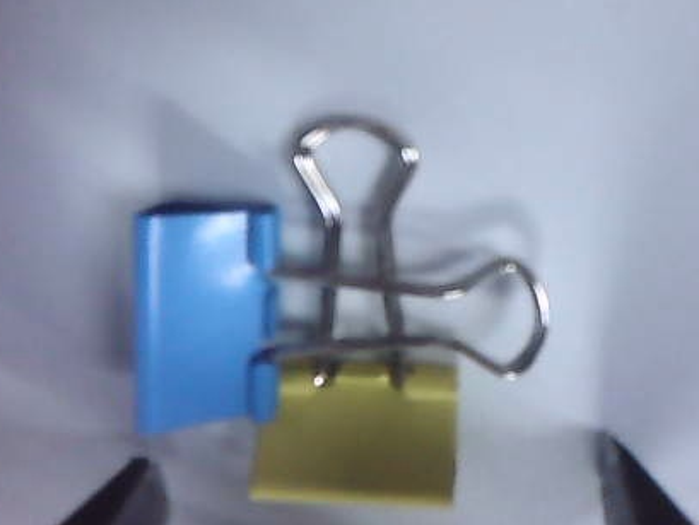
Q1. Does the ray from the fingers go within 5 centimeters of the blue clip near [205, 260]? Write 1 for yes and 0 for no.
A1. 1

